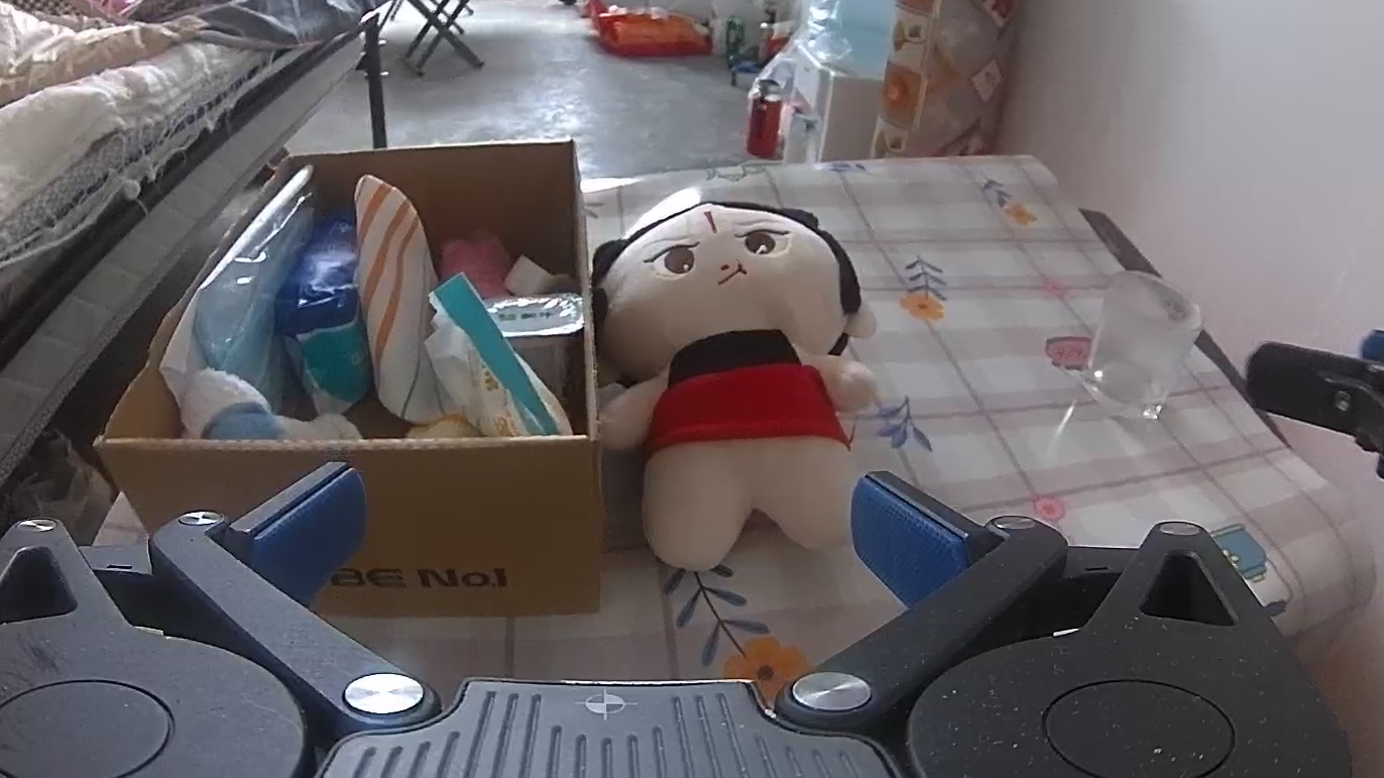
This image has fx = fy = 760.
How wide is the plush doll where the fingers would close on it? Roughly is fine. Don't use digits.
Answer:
Twelve centimetres
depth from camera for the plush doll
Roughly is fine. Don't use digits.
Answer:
Thirty-six centimetres
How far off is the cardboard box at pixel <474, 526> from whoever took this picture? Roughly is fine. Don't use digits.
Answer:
Twenty-eight centimetres
